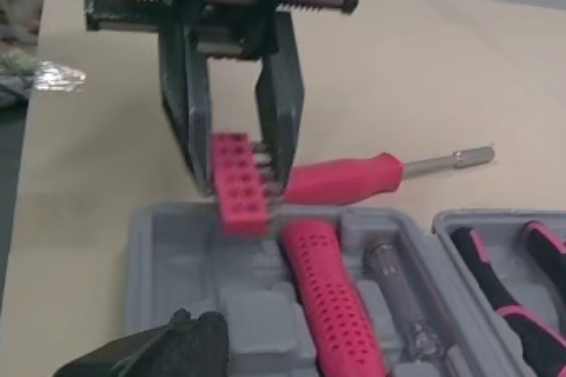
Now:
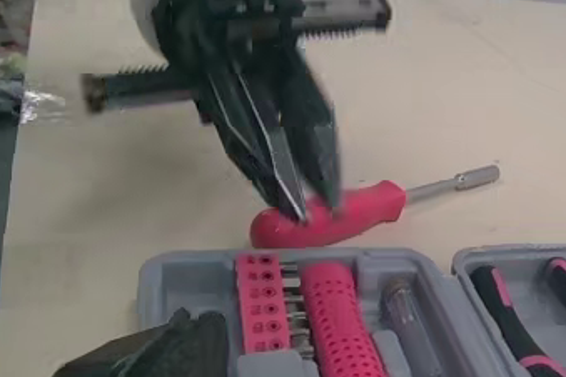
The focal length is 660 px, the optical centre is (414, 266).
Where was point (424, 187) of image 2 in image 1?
[423, 162]
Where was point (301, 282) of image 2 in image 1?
[286, 235]
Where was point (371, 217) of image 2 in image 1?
[368, 185]
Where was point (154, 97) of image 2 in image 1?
moved
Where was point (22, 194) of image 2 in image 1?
[26, 153]
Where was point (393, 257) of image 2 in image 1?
[375, 216]
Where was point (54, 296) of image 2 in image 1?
[55, 243]
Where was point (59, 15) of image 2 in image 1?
out of view
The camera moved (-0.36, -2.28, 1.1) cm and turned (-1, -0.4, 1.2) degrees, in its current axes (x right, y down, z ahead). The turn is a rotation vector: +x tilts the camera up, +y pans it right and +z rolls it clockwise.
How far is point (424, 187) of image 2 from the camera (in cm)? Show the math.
In image 1: (423, 162)
Lens distortion: small
With the camera's turn undone = (423, 162) rotated by (1, 0.4, -1.2) degrees = (425, 150)
Disparity in y = 150 - 187 = -37 px
Pixels from centre = 150 - 266 = -116 px
Depth = (focal length * move down - pixels from centre * move ahead) / disparity = (660 * (-2.28) - (-116) * 1.1) / (-37) = (-1504.8 - (-127.6)) / (-37) = -1377.2 / (-37) = 37.2 cm
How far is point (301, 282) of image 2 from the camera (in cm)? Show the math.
In image 1: (286, 235)
Lens distortion: small
With the camera's turn undone = (286, 235) rotated by (1, 0.4, -1.2) degrees = (290, 226)
Disparity in y = 226 - 282 = -56 px
Pixels from centre = 226 - 266 = -40 px
Depth = (focal length * move down - pixels from centre * move ahead) / disparity = (660 * (-2.28) - (-40) * 1.1) / (-56) = (-1504.8 - (-44)) / (-56) = -1460.8 / (-56) = 26.1 cm
